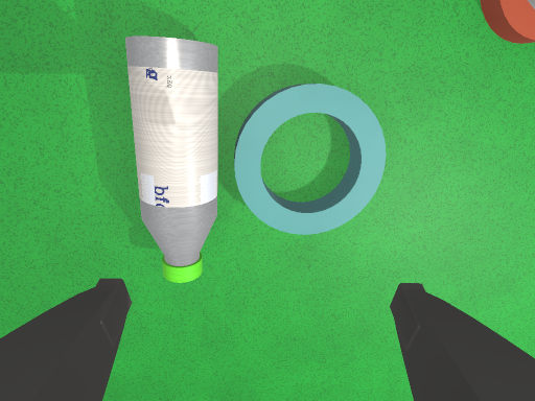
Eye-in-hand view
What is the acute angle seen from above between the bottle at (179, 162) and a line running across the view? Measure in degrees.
approx. 87°
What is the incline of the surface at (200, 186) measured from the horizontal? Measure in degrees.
approx. 39°
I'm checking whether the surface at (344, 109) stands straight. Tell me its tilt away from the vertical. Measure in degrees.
approx. 90°
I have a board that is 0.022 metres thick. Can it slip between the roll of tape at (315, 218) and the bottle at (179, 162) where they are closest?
no
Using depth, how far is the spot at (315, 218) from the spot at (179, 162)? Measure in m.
approx. 0.113 metres
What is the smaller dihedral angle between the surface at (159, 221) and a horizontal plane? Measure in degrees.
approx. 22°
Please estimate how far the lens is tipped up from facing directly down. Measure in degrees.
approx. 22°
